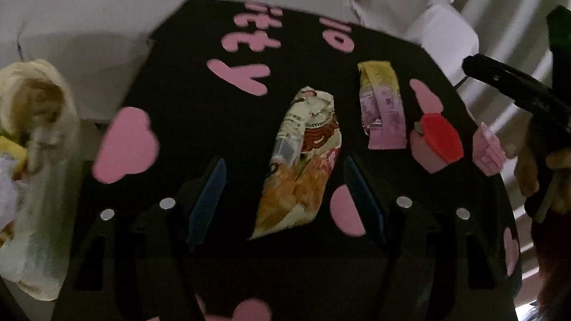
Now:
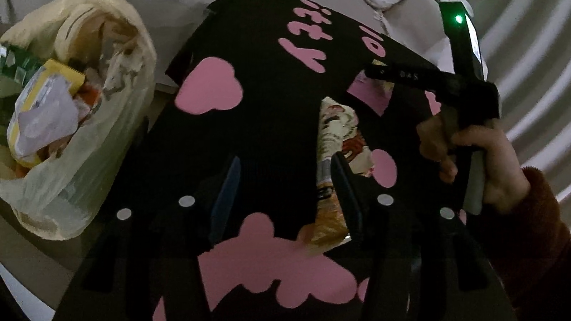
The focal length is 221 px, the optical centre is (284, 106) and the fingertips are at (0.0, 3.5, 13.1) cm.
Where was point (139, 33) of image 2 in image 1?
[63, 95]
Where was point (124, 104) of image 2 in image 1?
[46, 184]
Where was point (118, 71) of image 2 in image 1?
[36, 148]
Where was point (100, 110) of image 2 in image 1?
[29, 193]
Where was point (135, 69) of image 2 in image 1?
[51, 141]
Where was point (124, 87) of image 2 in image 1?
[43, 165]
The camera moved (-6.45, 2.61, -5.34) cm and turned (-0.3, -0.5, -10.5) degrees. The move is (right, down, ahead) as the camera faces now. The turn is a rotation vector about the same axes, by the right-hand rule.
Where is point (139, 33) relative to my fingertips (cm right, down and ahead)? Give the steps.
Match in image 1: (63, 95)
Lens distortion: too large to triangulate
Depth: about 19.6 cm
Right of the camera: about -16.0 cm
Down from the camera: about -8.0 cm
From the fingertips = (right, down, depth) - fingertips = (-16.0, -8.0, 19.6) - (0.0, 3.5, 13.1) = (-16.0, -11.5, 6.5) cm
Between the fingers? no
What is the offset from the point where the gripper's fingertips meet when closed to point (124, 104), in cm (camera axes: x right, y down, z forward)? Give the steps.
Match in image 1: (46, 184)
Lens distortion: too large to triangulate
Depth: about 13.7 cm
Right of the camera: about -12.3 cm
Down from the camera: about -0.1 cm
From the fingertips = (right, down, depth) - fingertips = (-12.3, -0.1, 13.7) - (0.0, 3.5, 13.1) = (-12.3, -3.6, 0.6) cm
Between the fingers? no
